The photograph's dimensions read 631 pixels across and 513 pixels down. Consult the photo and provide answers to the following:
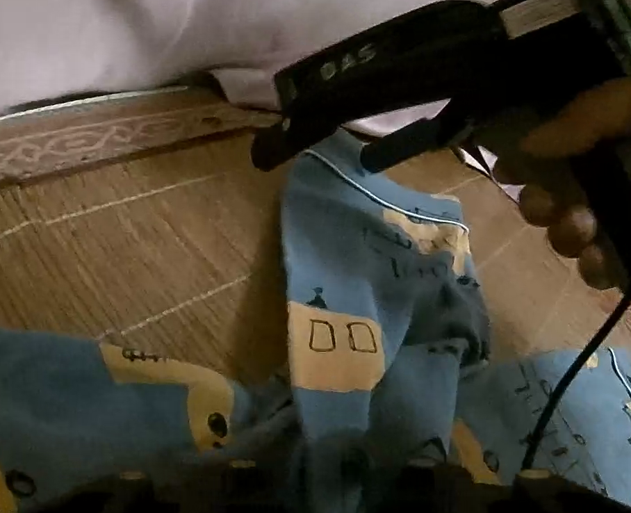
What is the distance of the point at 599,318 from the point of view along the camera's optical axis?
15.17 inches

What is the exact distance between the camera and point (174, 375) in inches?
6.61

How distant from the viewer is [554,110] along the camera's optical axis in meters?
0.16

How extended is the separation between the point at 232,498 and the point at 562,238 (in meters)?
0.16

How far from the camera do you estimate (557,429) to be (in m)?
0.25

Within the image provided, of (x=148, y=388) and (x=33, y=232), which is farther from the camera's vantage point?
(x=33, y=232)

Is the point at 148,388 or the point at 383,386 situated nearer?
the point at 148,388

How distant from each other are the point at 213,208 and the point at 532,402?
20.4cm

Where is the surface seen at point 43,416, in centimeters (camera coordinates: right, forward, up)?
(-8.6, 13.6, -4.7)

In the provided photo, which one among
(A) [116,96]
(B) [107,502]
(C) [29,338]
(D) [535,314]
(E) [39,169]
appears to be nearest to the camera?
(B) [107,502]

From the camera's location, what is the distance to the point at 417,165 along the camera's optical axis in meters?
0.41

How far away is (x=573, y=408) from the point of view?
27.3 centimetres

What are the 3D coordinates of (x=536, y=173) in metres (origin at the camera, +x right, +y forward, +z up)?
(0.087, 0.186, 0.035)

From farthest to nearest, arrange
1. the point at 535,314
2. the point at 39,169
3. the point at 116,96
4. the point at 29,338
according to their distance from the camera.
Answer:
the point at 535,314, the point at 116,96, the point at 39,169, the point at 29,338

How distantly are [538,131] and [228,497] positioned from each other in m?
0.15

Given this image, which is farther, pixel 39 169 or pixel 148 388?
pixel 39 169

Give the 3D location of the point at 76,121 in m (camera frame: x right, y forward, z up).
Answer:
(-0.131, 0.252, 0.077)

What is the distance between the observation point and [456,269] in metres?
0.31

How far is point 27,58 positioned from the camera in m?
0.23

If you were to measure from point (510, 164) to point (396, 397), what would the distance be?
0.351ft

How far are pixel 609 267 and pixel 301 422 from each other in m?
0.13

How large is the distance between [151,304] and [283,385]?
0.209ft

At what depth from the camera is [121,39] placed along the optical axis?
0.27 meters
